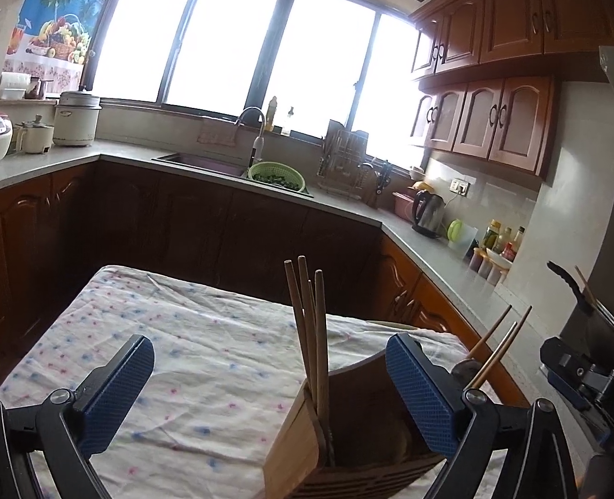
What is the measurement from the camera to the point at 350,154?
5.363 feet

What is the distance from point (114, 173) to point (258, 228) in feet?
2.485

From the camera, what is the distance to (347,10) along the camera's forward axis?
5.209 ft

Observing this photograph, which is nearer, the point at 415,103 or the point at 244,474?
the point at 244,474

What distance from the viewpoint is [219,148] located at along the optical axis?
5.473 feet

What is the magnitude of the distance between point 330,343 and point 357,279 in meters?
1.030

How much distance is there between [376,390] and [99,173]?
4.827ft

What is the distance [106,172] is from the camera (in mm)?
1123

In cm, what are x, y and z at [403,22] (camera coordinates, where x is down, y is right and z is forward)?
(-170.2, 80.4, 162.3)

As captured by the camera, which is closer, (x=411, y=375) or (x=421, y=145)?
(x=411, y=375)

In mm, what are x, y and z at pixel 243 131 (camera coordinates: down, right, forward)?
(-725, -371, 1654)

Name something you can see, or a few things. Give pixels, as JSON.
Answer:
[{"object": "tropical fruit poster", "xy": [60, 10]}, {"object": "sink", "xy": [206, 163]}]

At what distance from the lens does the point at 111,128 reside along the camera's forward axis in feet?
5.086

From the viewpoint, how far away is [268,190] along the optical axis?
1.266m

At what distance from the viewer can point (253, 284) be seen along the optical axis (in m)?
1.442

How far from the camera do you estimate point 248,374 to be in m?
0.351

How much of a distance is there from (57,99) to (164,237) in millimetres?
1234

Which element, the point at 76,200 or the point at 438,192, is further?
the point at 438,192
